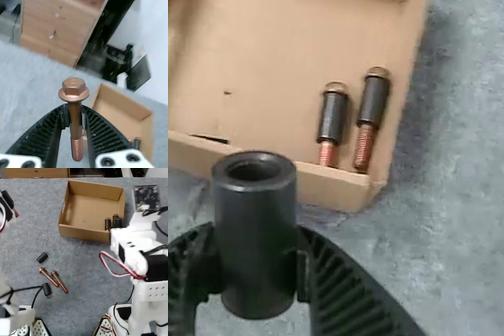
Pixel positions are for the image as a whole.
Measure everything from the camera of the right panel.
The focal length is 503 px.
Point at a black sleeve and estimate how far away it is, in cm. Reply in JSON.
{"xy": [256, 229], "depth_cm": 12.1}
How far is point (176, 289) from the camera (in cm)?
10.9
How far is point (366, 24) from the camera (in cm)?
39.0
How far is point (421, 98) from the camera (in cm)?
37.0
